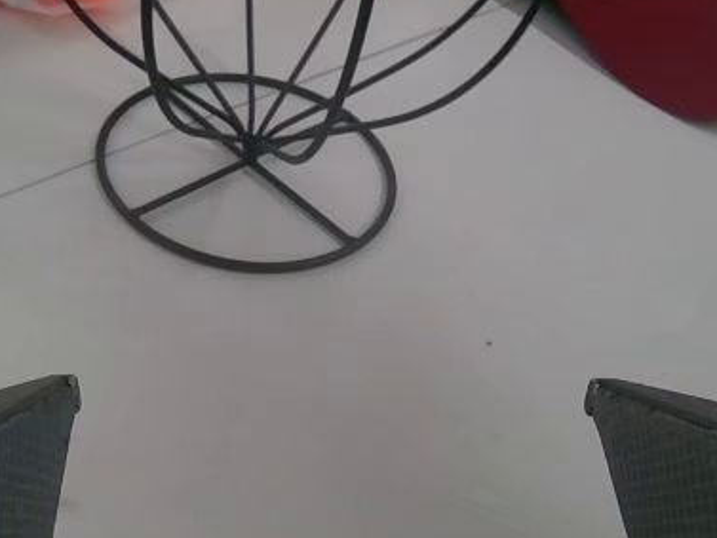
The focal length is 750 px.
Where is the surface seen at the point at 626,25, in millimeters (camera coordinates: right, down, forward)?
(149, -136, 457)

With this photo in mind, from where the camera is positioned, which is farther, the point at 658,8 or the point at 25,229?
the point at 658,8

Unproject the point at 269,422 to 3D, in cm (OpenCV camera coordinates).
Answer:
(-2.9, 5.0, 23.9)

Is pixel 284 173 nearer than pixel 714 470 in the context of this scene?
No

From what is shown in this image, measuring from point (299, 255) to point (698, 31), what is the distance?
0.291 metres

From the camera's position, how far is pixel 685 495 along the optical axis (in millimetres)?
83

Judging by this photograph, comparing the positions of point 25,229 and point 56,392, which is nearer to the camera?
point 56,392

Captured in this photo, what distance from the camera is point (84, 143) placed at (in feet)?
1.044

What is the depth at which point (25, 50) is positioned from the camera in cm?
35.4

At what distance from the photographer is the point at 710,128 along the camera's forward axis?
0.439 m

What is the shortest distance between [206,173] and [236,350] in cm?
9.6

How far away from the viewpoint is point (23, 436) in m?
0.076

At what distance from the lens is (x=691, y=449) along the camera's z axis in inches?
3.19

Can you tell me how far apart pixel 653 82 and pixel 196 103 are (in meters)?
0.256

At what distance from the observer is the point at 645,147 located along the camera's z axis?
41.0 centimetres

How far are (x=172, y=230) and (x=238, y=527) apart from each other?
0.128 meters

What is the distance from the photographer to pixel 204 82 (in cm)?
36.2

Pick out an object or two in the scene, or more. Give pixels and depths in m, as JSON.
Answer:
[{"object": "stand", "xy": [248, 172], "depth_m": 0.326}]
